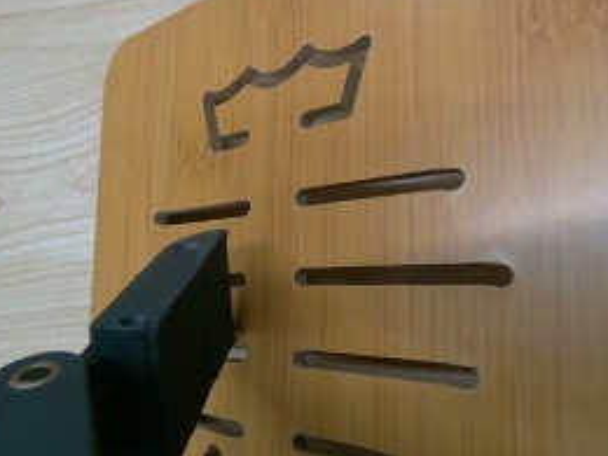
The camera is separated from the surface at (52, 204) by 16 cm.
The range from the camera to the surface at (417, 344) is 8 cm.
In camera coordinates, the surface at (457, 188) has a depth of 8 cm.
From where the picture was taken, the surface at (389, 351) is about 8 cm away.
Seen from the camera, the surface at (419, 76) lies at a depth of 8 cm.
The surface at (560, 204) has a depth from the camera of 7 cm.
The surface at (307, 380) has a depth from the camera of 9 cm.
